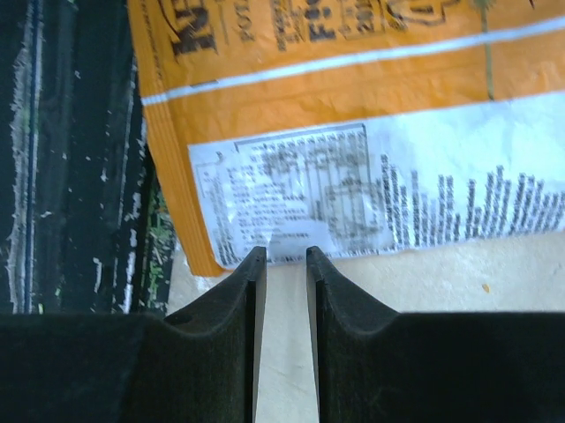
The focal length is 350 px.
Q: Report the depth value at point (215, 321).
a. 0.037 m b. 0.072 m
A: b
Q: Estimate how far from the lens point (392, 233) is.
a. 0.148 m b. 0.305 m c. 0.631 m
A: a
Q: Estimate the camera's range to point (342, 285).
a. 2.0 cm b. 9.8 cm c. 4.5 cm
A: b
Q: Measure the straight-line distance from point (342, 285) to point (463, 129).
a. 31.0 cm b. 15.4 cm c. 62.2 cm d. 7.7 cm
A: d
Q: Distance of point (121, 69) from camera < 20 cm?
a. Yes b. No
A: a
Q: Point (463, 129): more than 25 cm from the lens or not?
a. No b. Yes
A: a
